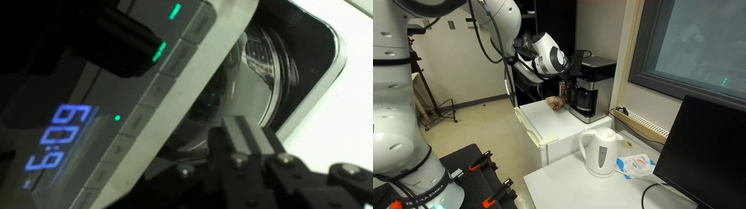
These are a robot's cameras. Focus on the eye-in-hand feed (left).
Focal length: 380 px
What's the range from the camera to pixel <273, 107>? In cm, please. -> 32.6 centimetres from the camera.
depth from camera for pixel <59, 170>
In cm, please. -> Its depth is about 15.6 centimetres.
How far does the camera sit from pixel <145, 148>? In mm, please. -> It's about 187 millimetres away.
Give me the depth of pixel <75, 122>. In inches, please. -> 5.5 inches, roughly.
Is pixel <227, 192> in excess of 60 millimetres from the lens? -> Yes
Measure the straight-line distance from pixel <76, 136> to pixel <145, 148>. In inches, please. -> My estimate is 1.9 inches.
